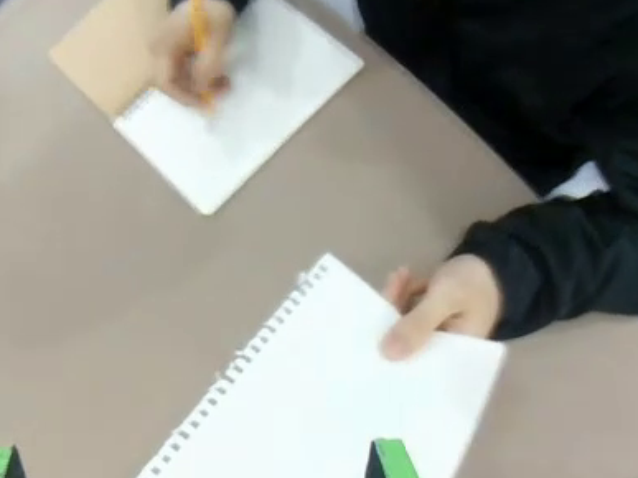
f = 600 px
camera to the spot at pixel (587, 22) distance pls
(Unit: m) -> Approximately 0.389m.
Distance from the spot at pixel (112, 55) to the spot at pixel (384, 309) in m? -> Approximately 0.412m.
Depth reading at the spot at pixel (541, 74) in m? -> Approximately 0.458m.
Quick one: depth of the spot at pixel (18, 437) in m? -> Approximately 0.528m.
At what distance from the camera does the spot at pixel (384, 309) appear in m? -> Approximately 0.386m.
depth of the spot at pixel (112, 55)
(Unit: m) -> Approximately 0.595m.
